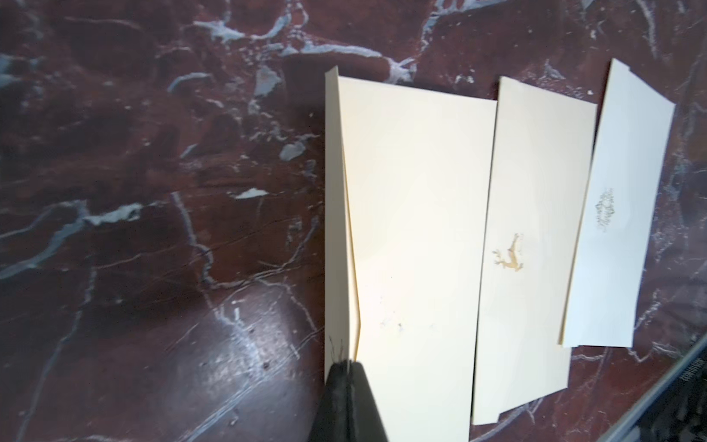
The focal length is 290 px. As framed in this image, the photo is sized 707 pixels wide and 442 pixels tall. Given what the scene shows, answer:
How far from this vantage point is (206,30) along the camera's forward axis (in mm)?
120

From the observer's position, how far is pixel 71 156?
0.348 ft

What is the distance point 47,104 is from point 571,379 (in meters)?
0.380

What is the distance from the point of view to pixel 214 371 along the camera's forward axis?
0.136m

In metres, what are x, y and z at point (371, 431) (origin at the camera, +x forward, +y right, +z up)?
(0.068, 0.004, -0.045)

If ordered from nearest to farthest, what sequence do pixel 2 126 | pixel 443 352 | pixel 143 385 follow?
1. pixel 2 126
2. pixel 143 385
3. pixel 443 352

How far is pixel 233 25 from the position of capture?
123 millimetres

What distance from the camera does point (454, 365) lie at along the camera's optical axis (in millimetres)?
198

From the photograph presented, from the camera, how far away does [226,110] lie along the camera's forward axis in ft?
0.414

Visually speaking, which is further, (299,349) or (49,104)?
(299,349)

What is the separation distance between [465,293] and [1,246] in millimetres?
226

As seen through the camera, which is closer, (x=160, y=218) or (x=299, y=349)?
(x=160, y=218)

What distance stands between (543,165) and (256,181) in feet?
0.665

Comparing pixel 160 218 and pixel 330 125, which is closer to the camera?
pixel 160 218

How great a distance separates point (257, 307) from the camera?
0.463 ft

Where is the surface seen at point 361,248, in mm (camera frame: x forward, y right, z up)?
(159, 4, -14)

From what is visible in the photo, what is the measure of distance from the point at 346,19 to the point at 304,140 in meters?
0.062

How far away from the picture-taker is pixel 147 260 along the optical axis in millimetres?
120

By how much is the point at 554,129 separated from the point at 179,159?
24.4cm

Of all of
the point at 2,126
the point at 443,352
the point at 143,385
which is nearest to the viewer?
the point at 2,126

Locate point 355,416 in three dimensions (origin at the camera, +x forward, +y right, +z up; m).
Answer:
(0.071, 0.000, -0.044)

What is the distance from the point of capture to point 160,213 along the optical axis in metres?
0.120

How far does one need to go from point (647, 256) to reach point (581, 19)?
0.728 feet
